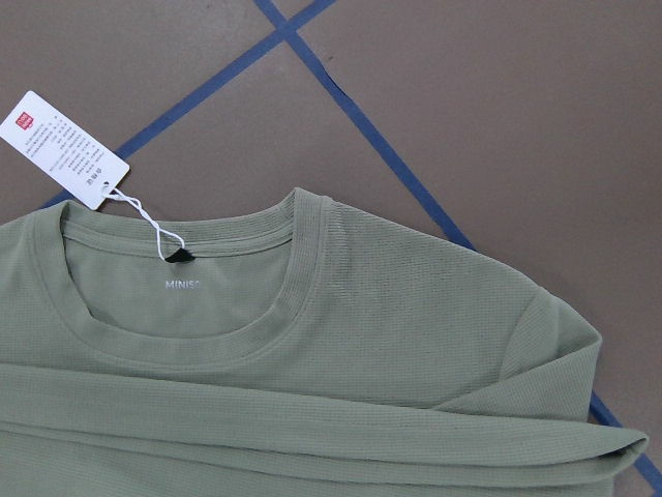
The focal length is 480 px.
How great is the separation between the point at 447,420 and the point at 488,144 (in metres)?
0.186

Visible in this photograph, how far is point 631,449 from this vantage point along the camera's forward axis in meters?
0.289

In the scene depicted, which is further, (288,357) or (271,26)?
(271,26)

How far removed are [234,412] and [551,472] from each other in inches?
7.99

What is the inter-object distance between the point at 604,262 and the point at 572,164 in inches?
2.73

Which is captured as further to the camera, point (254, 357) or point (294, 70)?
point (294, 70)

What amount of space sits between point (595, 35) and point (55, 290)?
416 millimetres

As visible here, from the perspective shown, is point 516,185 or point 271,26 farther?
point 271,26

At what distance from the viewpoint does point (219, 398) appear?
31.2 cm

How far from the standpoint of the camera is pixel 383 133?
0.334m

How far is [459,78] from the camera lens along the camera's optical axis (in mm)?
337

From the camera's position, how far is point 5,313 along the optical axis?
32.3 cm

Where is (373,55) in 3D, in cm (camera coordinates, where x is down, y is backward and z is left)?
(-13.7, -34.3, -3.0)

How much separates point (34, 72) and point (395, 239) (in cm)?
28.7

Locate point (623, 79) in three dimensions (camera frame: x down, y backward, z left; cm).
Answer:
(-11.7, -33.4, -20.4)

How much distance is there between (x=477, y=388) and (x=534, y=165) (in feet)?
0.508

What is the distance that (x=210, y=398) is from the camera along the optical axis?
0.313 m

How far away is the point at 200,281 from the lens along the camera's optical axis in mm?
323

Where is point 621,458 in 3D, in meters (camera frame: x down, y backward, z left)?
(0.129, -0.290, -0.176)

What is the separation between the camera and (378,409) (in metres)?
0.306

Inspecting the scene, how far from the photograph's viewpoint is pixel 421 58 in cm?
34.1
